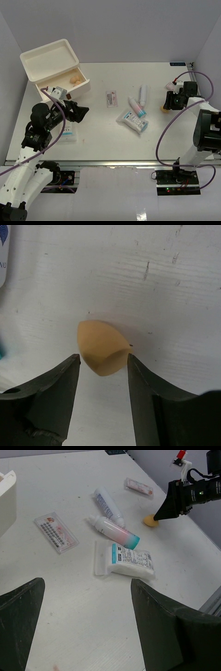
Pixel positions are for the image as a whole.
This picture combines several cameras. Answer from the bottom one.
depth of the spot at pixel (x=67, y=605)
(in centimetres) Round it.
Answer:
39 centimetres
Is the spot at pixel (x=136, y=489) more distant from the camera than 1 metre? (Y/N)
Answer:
N
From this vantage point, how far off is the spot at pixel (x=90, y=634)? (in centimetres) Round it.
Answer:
38 centimetres
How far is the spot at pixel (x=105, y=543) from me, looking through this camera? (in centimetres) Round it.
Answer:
50 centimetres
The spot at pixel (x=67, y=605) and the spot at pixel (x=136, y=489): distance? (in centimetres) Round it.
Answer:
51 centimetres
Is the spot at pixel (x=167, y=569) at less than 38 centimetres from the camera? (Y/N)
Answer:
N
